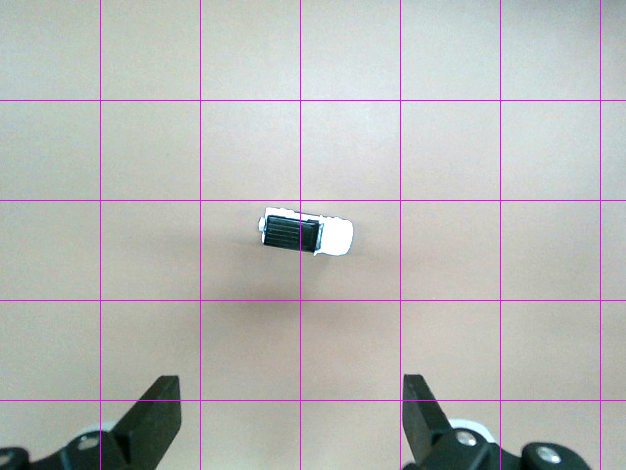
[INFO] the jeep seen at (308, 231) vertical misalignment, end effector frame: up: 42 millimetres
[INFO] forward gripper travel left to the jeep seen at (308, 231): 344 millimetres
